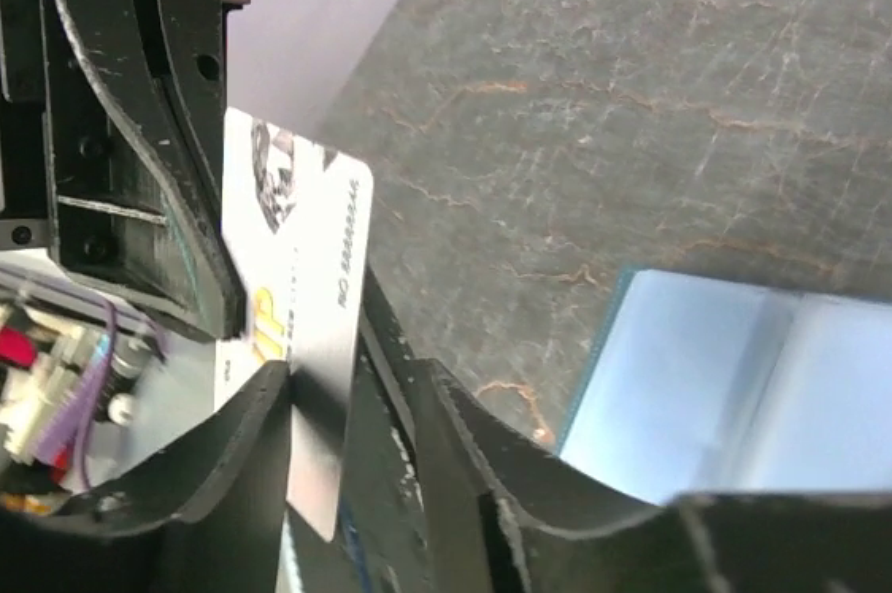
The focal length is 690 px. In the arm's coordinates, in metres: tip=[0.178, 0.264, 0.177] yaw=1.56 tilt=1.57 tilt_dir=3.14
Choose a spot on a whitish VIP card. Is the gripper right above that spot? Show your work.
Whitish VIP card: pixel (294, 186)
Where the gripper would land: (746, 535)
Error right in the picture: about 0.020 m, ignoring height (the point only appears left of the landing spot because of the viewpoint)
Error up in the picture: about 0.021 m
Picture right, in the arm's axes = (cos(yaw), sin(yaw)) = (cos(1.56), sin(1.56)) = (0.011, 1.000)
Picture up, in the arm's axes = (-sin(yaw), cos(yaw)) = (-1.000, 0.011)
Move = error right * picture right + error up * picture up = 0.020 * (0.011, 1.000) + 0.021 * (-1.000, 0.011) = (-0.021, 0.020) m
New position = tip + move = (0.178, 0.264) + (-0.021, 0.020) = (0.157, 0.284) m
Distance to move = sqrt((-0.021)^2 + 0.020^2) = 0.029 m
Lined up (within 0.02 m)? 0.029 >= 0.02, so no
